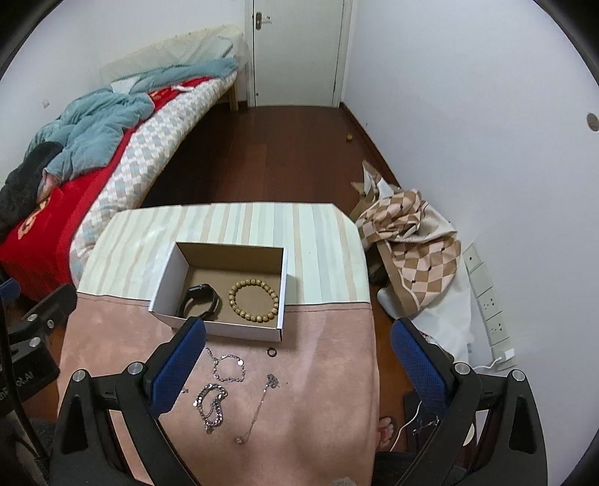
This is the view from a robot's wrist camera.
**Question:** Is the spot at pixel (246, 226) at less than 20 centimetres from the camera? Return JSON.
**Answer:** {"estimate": false}

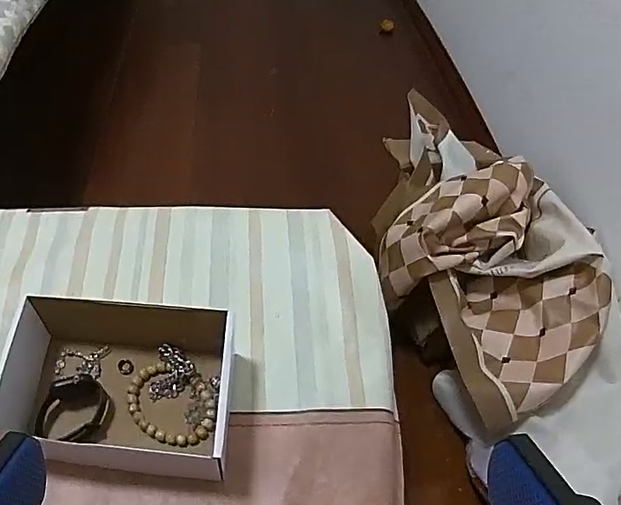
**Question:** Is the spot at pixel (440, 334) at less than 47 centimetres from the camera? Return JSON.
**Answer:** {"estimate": false}

